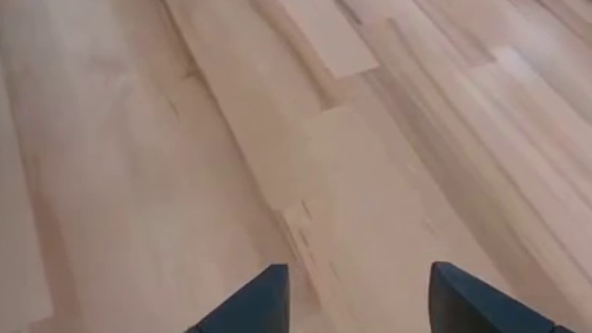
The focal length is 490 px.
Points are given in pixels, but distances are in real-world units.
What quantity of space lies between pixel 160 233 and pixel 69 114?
12.5 centimetres

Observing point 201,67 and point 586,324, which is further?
point 201,67

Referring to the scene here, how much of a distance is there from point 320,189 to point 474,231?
0.10 metres

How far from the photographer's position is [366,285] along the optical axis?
0.954 ft

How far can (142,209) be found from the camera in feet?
1.05

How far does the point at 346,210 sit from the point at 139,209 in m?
0.13

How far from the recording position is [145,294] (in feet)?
0.94

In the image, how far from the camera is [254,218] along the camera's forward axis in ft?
1.04

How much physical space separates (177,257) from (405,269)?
5.48 inches

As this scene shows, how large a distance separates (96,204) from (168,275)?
0.07 metres

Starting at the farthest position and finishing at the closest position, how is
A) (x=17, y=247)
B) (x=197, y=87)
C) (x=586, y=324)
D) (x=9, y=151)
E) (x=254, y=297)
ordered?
1. (x=197, y=87)
2. (x=9, y=151)
3. (x=17, y=247)
4. (x=586, y=324)
5. (x=254, y=297)

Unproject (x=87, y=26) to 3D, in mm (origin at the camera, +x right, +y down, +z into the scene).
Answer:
(-172, -115, 424)

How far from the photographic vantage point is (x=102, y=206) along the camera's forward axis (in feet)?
1.05

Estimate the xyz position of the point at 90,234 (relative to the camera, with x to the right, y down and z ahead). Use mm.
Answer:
(-127, 43, 308)

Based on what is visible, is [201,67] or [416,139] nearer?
[416,139]

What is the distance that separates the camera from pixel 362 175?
339mm

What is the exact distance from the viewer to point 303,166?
1.123ft

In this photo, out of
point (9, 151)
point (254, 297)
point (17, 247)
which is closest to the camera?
point (254, 297)

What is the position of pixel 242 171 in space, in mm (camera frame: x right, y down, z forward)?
(-36, 4, 339)

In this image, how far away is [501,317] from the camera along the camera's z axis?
0.08 m

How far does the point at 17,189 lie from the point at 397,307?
254 millimetres

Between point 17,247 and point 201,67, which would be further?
point 201,67

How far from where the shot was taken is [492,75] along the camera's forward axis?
402 mm
